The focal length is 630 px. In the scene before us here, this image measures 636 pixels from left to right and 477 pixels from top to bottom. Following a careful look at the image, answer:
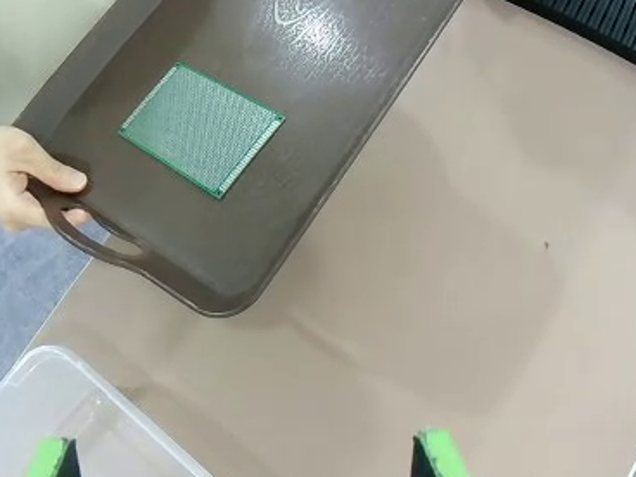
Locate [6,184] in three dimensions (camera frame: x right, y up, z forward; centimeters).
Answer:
(-24.4, 4.5, 44.8)

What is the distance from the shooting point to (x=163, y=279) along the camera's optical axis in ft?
1.412

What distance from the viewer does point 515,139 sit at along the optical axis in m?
0.655

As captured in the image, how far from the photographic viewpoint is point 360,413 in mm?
568

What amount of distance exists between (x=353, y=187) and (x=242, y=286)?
24.7 centimetres

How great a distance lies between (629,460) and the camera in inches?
20.58

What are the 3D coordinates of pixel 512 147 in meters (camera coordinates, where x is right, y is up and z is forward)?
(0.212, 0.098, 0.652)

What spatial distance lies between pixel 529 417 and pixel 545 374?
4.4 centimetres

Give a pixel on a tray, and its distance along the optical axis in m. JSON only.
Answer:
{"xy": [384, 6], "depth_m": 0.506}

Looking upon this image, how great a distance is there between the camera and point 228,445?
0.568 metres

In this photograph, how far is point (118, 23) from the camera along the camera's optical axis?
0.529 meters

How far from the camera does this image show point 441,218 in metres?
0.631

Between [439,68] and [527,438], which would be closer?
[527,438]

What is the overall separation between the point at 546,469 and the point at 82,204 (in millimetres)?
476

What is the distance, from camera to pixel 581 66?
0.680 meters

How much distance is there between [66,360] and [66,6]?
1.106ft

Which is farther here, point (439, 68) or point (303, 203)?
point (439, 68)
